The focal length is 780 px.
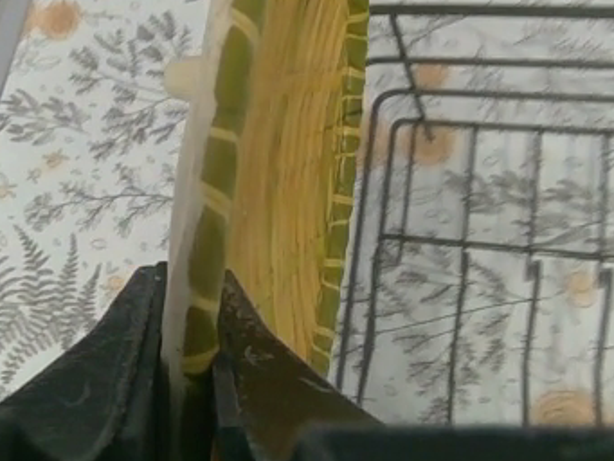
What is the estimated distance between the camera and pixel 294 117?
196 millimetres

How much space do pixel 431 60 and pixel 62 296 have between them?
25.8 centimetres

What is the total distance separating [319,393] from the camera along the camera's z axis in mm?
87

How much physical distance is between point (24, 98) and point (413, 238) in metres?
0.273

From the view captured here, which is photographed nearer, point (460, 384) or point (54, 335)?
point (460, 384)

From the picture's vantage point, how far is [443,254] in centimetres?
42.0

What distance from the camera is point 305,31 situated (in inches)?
7.39

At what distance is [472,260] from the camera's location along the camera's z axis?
0.417 metres

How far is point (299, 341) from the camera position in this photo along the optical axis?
234 mm

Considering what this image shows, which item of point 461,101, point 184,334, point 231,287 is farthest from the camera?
point 461,101

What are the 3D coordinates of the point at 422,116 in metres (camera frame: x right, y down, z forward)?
(0.061, -0.063, 0.435)

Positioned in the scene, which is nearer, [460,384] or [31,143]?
[460,384]

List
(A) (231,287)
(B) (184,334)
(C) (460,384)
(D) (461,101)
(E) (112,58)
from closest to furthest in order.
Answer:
(B) (184,334), (A) (231,287), (C) (460,384), (D) (461,101), (E) (112,58)

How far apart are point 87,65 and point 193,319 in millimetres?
432

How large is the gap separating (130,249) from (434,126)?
190 millimetres

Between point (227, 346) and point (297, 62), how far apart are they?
4.09 inches

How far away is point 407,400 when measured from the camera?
1.342 ft

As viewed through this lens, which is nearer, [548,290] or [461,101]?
[548,290]

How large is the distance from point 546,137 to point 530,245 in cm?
5.8

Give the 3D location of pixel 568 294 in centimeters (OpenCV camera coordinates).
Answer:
(12.6, 3.1, 40.4)

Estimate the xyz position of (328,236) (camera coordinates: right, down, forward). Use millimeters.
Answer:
(6, 2, 247)

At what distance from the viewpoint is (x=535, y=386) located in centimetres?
39.9

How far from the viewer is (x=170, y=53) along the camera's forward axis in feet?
1.578
